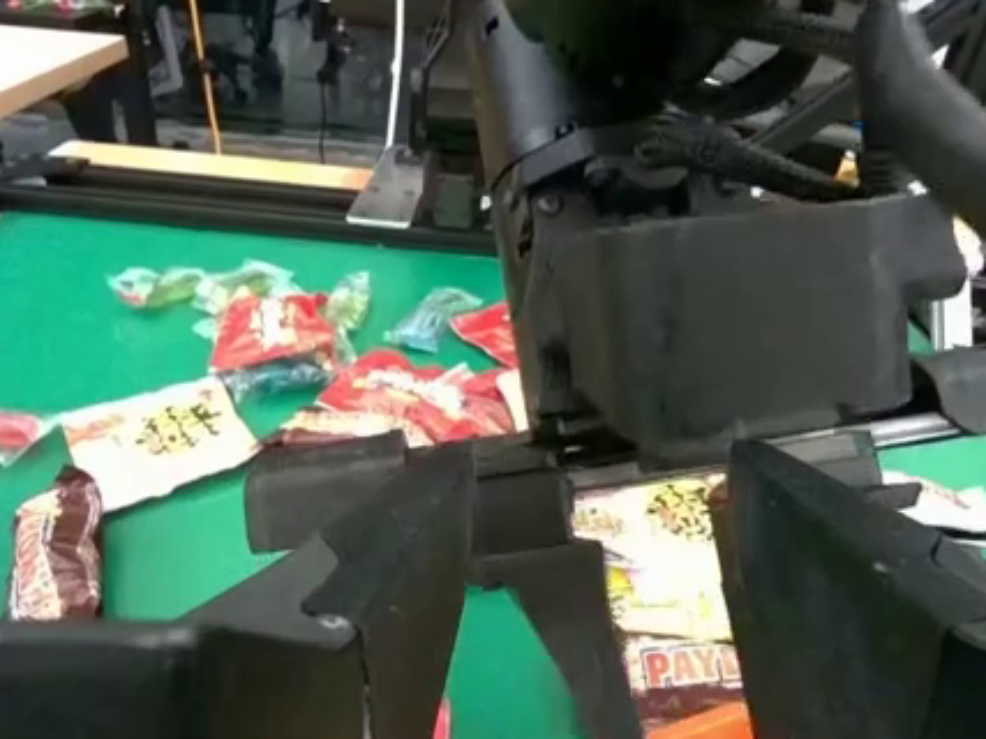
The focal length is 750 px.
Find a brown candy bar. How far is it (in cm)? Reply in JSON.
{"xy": [56, 520], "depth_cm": 30.9}
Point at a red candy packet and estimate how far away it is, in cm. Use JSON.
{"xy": [483, 326], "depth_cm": 50.0}
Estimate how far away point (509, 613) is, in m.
0.32
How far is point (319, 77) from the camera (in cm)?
319.2
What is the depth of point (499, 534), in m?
0.16
